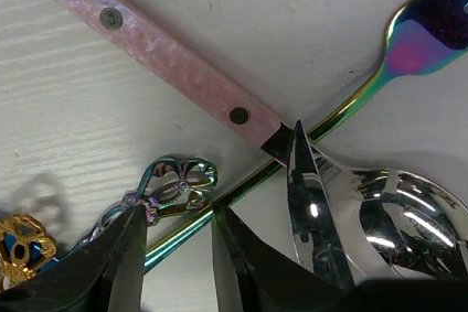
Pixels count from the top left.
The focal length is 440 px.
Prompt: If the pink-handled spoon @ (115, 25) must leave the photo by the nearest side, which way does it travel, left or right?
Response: Left

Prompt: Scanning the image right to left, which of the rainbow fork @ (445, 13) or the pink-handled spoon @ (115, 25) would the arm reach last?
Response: The pink-handled spoon

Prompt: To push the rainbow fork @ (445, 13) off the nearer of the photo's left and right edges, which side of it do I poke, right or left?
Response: Left

